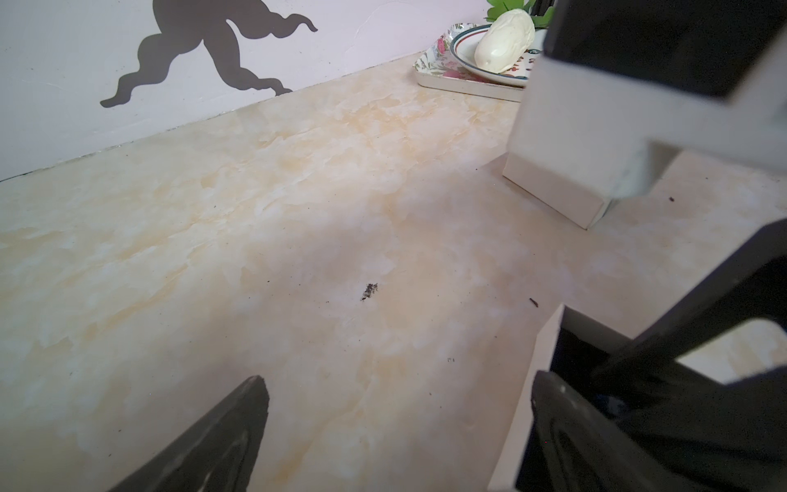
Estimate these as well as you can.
Quick one: left or right to back the gripper off from the plate at (465, 42)?
Options: left | right
left
How should the gripper move laterally to line up with the white radish: to the right or to the left?
Options: right | left
right
Gripper should back off from the plate at (465, 42). Down or up in the image?
Options: down | up
down
